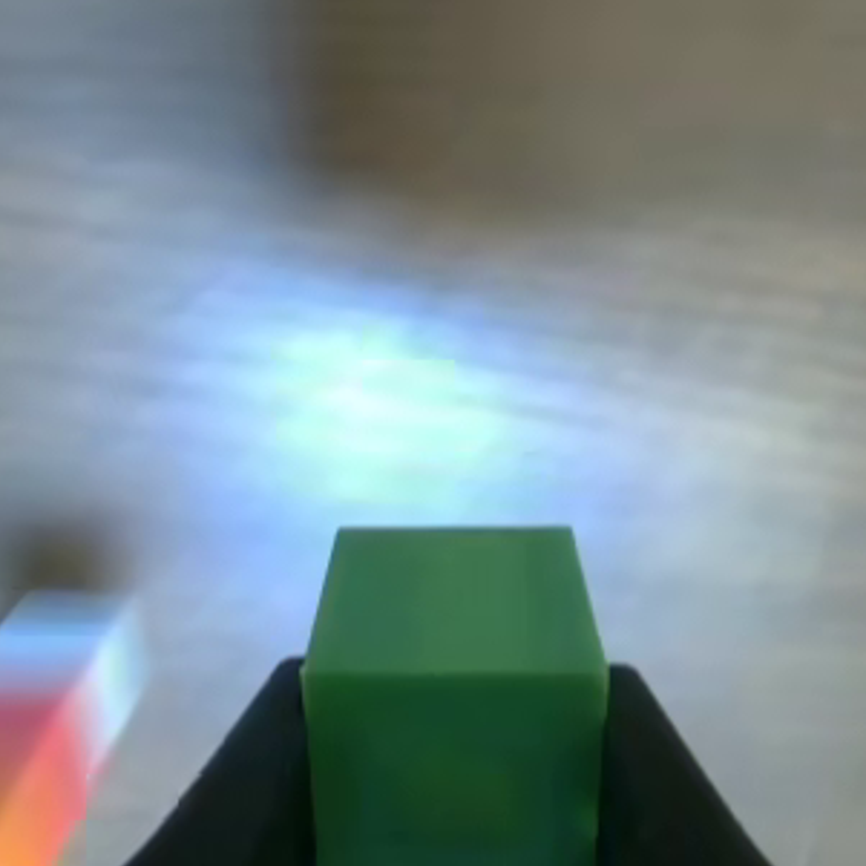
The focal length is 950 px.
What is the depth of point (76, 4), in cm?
16.7
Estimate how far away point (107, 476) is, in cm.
19.9
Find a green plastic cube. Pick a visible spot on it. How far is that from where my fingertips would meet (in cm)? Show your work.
Where the fingertips would meet: pixel (453, 716), depth ≈ 9.9 cm
Green plastic cube: pixel (458, 666), depth ≈ 8.1 cm
Ahead = object depth − fingertip depth = 8.1 − 9.9 = -1.8 cm
Right of the fingertips ≈ 0.0 cm
Down from the fingertips ≈ -1.0 cm
Distance = √(ahead² + right² + down²) = √((-1.8)² + 0.0² + (-1.0)²) = 2.1 cm
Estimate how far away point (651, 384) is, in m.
0.193
